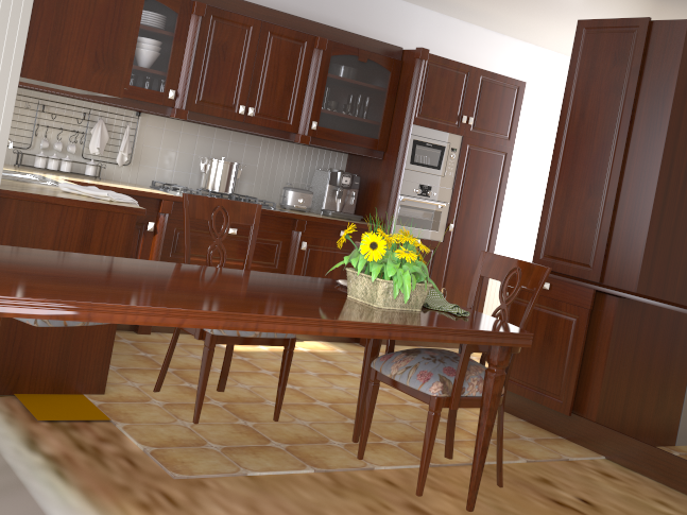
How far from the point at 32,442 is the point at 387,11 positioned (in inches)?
171

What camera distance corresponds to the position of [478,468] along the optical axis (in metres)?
2.81

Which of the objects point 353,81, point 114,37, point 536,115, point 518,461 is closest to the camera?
point 114,37

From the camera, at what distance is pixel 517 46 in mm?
7462

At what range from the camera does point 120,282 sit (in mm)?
2343

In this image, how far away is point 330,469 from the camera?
143 inches

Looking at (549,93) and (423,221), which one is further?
(549,93)

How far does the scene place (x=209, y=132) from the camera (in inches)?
242

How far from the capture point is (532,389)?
16.1 ft

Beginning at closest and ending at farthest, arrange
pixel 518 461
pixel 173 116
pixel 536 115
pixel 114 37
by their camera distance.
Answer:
pixel 114 37 < pixel 518 461 < pixel 173 116 < pixel 536 115

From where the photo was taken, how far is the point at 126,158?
5813 mm

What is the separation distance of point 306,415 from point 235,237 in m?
1.70

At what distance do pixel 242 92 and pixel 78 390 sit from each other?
2330 millimetres

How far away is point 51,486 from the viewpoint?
304 cm

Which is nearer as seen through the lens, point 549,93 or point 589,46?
point 589,46

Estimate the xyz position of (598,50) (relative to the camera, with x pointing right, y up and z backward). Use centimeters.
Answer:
(138, 112, -495)

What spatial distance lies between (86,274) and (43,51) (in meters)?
1.70

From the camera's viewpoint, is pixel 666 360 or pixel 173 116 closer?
pixel 666 360

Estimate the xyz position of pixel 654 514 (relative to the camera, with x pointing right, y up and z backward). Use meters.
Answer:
(1.26, -1.04, -3.80)

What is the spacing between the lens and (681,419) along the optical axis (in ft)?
16.5

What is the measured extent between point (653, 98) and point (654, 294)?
100 centimetres

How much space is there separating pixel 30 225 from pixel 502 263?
1.89 meters

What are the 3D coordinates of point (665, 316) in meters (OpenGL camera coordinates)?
(1.67, -0.31, -4.80)
